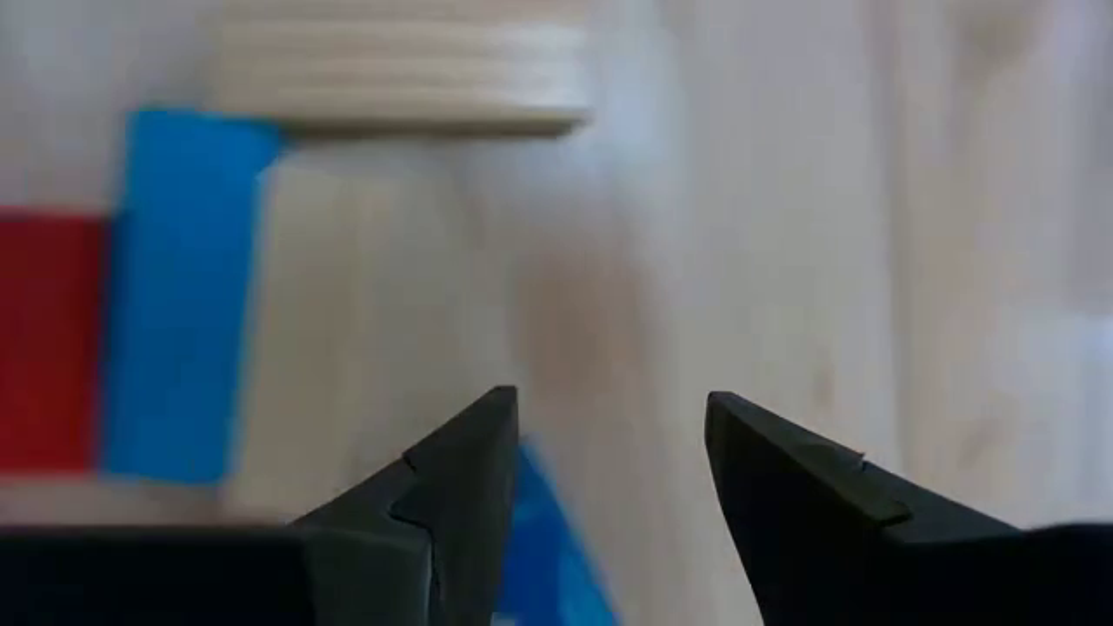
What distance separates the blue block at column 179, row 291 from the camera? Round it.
~11 centimetres
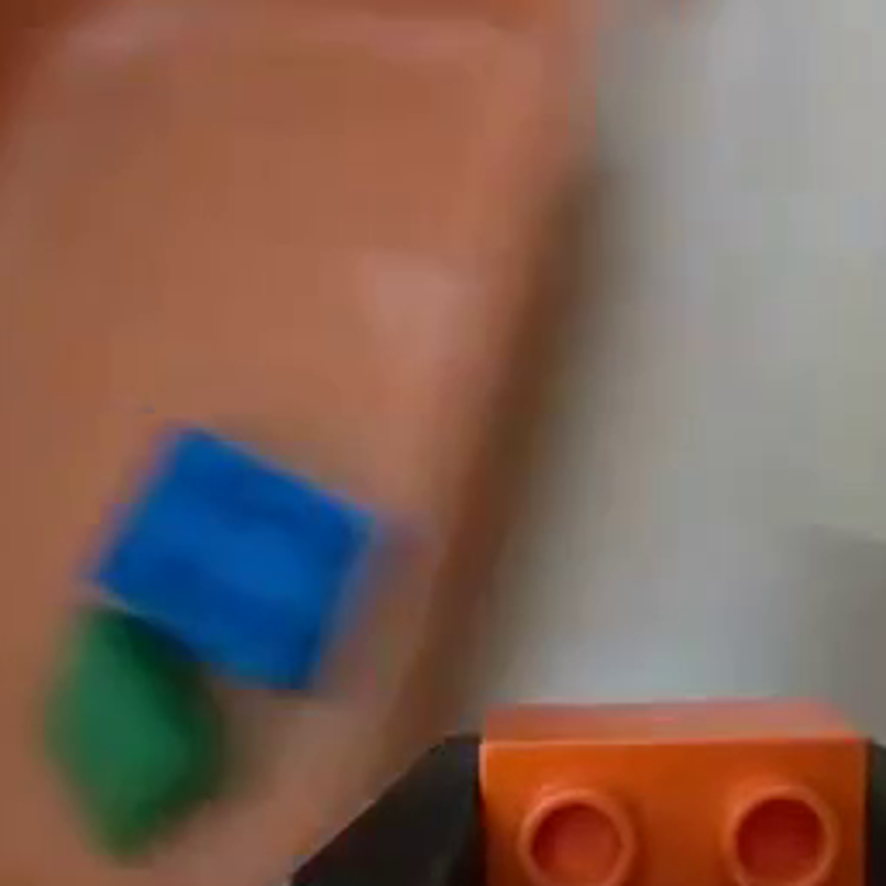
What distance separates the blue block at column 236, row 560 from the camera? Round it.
~18 centimetres
